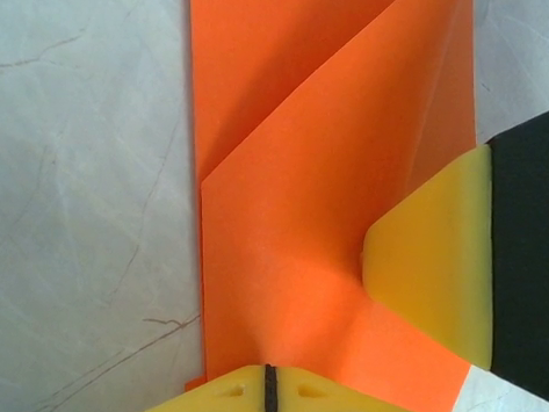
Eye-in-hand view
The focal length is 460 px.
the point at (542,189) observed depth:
0.07 m
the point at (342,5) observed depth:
0.11 m
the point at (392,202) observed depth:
0.11 m
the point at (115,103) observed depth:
0.08 m
